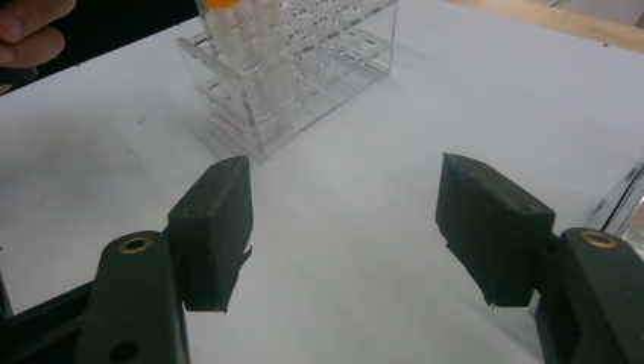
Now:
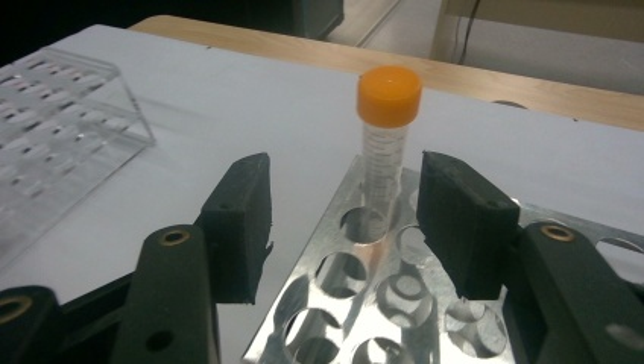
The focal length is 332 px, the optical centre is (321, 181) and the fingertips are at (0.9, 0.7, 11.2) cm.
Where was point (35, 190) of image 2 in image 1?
[313, 91]
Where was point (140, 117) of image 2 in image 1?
[390, 46]
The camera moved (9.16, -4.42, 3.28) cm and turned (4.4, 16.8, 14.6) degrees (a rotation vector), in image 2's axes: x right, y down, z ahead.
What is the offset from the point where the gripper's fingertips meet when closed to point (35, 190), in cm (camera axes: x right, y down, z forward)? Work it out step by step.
Match in image 1: (313, 91)
Lens distortion: small
Without the rotation = (313, 91) rotated by (-4.4, -16.8, -14.6) degrees = (193, 131)
Shift in x = 193 − 35 = 158 px
Pixels from centre = 193 − 321 = -128 px
Depth = (focal length × move right − pixels from centre × move ahead) / shift = (332 × 9.16 − (-128) × 3.28) / 158 = (3041.12 − (-419.84)) / 158 = 3460.96 / 158 = 21.9 cm
Right of the camera ≈ -19.1 cm
Down from the camera ≈ 0.6 cm
Offset = (right, down, depth) − fingertips = (-19.1, 0.6, 21.9) − (0.9, 0.7, 11.2) = (-20.0, -0.1, 10.7) cm
Between the fingers? no
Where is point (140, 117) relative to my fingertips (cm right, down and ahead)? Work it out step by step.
Match in image 1: (390, 46)
Lens distortion: small
Without the rotation = (390, 46) rotated by (-4.4, -16.8, -14.6) degrees = (260, 75)
Shift in x = 260 − 140 = 120 px
Pixels from centre = 260 − 321 = -61 px
Depth = (focal length × move right − pixels from centre × move ahead) / shift = (332 × 9.16 − (-61) × 3.28) / 120 = (3041.12 − (-200.08)) / 120 = 3241.2 / 120 = 27.0 cm
Right of the camera ≈ -14.9 cm
Down from the camera ≈ -5.3 cm
Offset = (right, down, depth) − fingertips = (-14.9, -5.3, 27.0) − (0.9, 0.7, 11.2) = (-15.8, -6.0, 15.8) cm
Between the fingers? no
